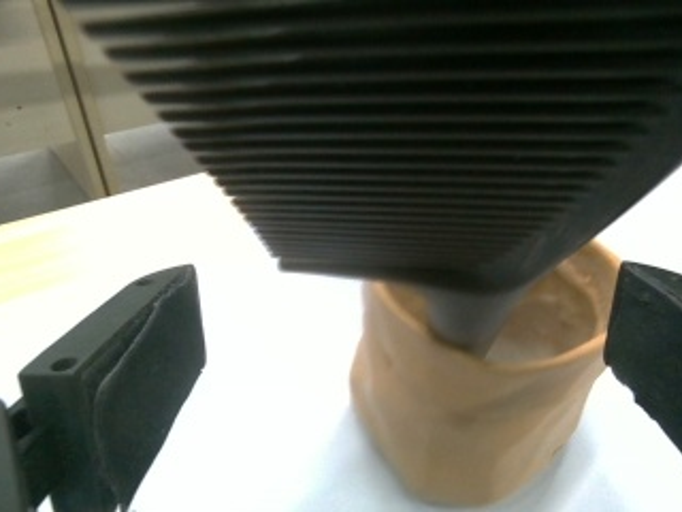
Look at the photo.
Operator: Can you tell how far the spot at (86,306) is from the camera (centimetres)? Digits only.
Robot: 21.2
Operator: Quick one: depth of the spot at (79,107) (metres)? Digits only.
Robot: 1.179
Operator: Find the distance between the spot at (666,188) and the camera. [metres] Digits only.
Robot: 0.332
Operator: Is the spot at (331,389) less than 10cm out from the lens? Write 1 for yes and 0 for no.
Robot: 0
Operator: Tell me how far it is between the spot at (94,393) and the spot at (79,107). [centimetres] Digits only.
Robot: 133.8
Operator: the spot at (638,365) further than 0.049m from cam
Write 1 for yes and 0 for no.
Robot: 1
